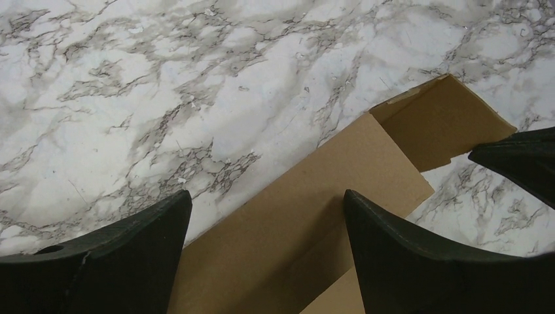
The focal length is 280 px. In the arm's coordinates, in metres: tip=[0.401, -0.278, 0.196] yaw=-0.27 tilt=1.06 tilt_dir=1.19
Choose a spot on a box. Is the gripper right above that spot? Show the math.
Box: pixel (264, 261)
Going straight down, the gripper lands at: (264, 196)
Error right in the image ≈ 0.000 m
Error up in the image ≈ -0.034 m
Image right, in the arm's axes = (cos(yaw), sin(yaw)) = (cos(-0.27), sin(-0.27)) = (0.964, -0.267)
Image up, in the arm's axes = (-sin(yaw), cos(yaw)) = (0.267, 0.964)
Move = error right * image right + error up * image up = 0.000 * (0.964, -0.267) + (-0.034) * (0.267, 0.964) = (-0.009, -0.033) m
New position = tip + move = (0.401, -0.278) + (-0.009, -0.033) = (0.392, -0.311) m
Length of the move = sqrt((-0.009)^2 + (-0.033)^2) = 0.034 m
Lined up (within 0.02 m)? 0.034 >= 0.02, so no
